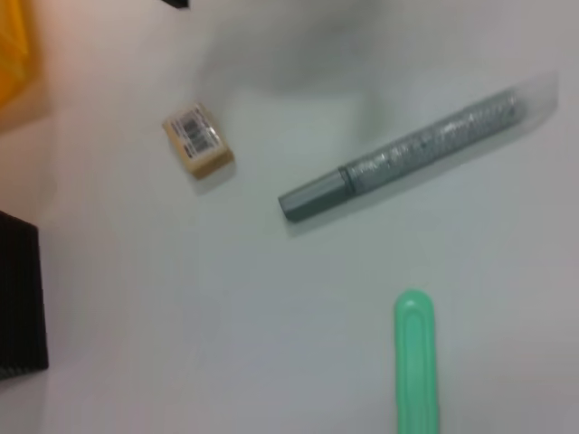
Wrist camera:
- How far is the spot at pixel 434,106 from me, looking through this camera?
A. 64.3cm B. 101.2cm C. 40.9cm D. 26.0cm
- D
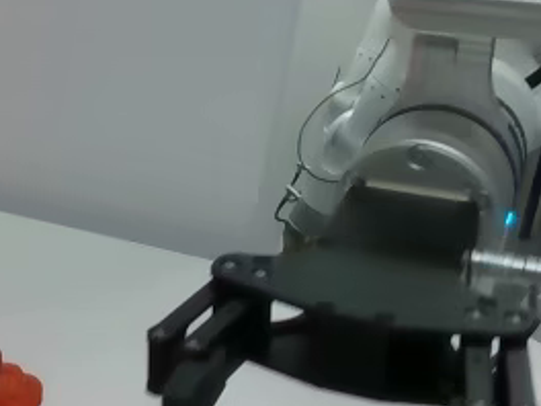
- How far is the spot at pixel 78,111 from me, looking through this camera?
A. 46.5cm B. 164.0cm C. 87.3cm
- C
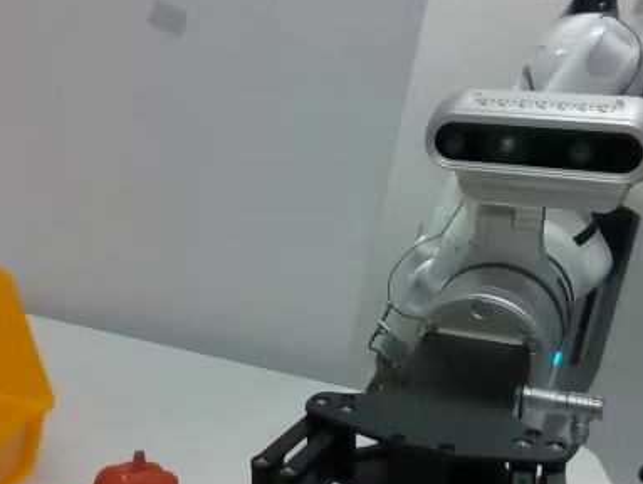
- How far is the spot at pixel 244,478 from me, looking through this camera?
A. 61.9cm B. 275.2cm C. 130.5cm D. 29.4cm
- A
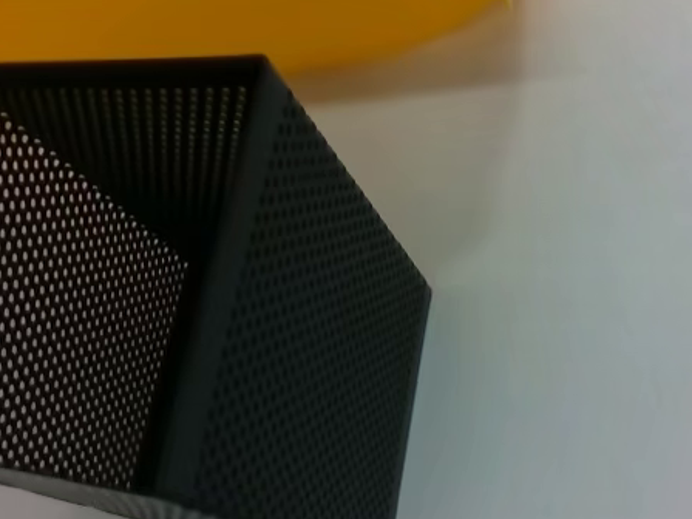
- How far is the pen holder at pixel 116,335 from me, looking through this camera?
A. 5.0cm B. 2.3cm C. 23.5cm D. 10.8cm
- C
